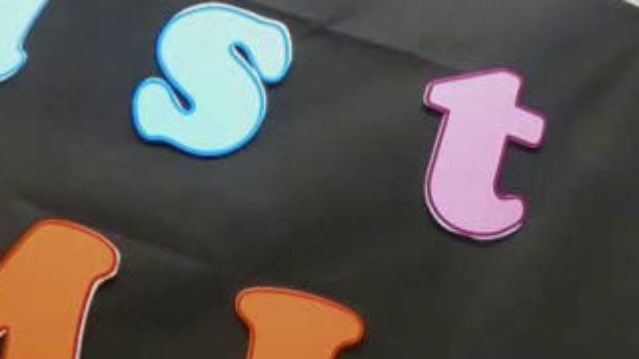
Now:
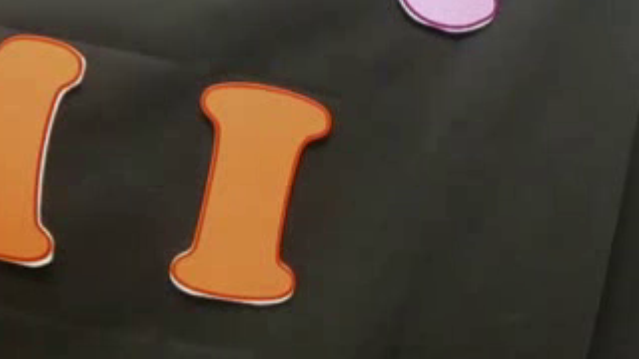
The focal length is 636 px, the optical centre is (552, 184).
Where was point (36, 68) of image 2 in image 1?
[71, 256]
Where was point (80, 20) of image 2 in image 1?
[113, 210]
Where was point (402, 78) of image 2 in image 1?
[432, 283]
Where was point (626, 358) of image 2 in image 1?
out of view
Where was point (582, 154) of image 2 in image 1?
[612, 349]
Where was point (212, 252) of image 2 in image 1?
out of view
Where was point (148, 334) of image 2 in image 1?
out of view
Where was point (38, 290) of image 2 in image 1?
out of view
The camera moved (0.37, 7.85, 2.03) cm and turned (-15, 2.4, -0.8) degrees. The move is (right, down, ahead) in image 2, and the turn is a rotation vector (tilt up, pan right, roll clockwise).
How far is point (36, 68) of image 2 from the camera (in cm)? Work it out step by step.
In image 1: (71, 256)
Lens distortion: too large to triangulate
Estimated depth ≈ 49.9 cm
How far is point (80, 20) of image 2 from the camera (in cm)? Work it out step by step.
In image 1: (113, 210)
Lens distortion: too large to triangulate
Estimated depth ≈ 52.2 cm
